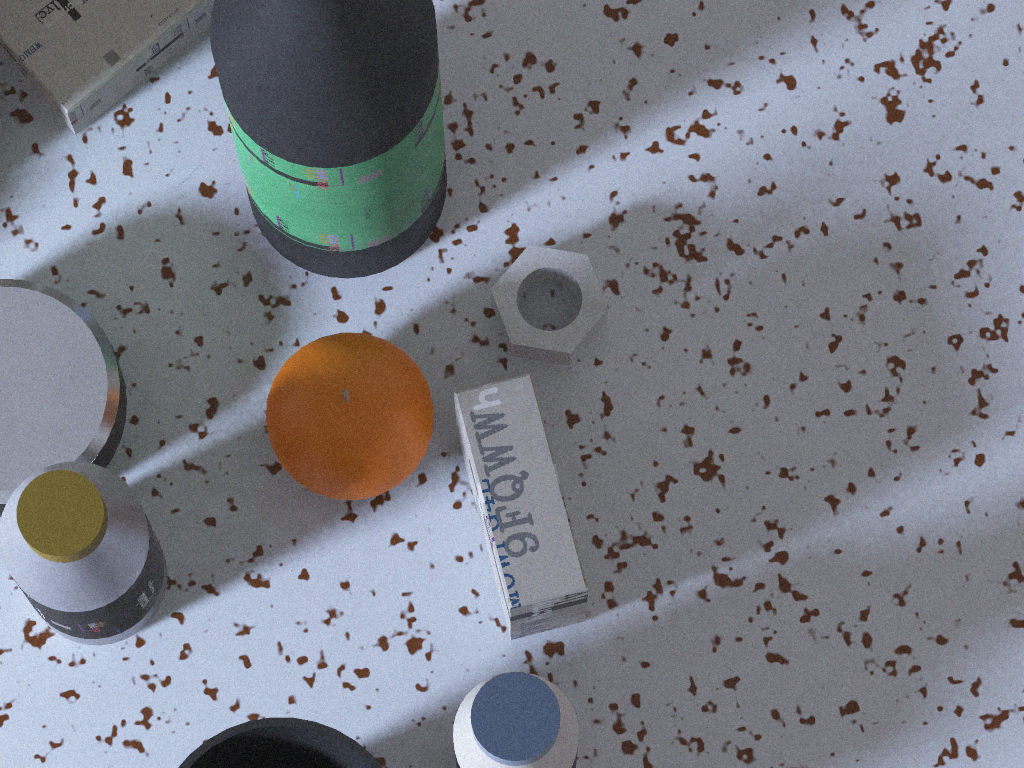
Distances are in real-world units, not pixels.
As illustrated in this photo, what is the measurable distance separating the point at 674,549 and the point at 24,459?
243 millimetres

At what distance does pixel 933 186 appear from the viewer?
4.920 ft

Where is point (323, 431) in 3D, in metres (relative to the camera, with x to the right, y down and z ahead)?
(-0.068, 0.017, 1.423)

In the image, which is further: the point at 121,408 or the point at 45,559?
the point at 121,408

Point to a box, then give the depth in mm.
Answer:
[521,506], 1402 mm

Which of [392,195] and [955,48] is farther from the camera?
[955,48]

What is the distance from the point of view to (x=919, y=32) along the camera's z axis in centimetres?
151.3

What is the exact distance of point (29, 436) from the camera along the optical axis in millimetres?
1443

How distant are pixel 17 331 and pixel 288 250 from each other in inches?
4.18

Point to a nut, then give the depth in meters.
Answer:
(559,271), 1.476 meters

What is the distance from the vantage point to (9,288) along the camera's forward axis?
4.776 feet

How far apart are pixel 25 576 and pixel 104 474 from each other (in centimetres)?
4.5

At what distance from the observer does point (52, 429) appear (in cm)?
144.4

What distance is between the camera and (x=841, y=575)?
1.466 meters

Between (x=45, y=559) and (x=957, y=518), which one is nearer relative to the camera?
(x=45, y=559)

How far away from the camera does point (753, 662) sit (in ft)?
4.786

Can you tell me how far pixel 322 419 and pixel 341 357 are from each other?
2.4cm

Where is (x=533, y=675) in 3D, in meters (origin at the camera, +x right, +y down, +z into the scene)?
(0.007, 0.100, 1.358)

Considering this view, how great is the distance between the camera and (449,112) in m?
1.507
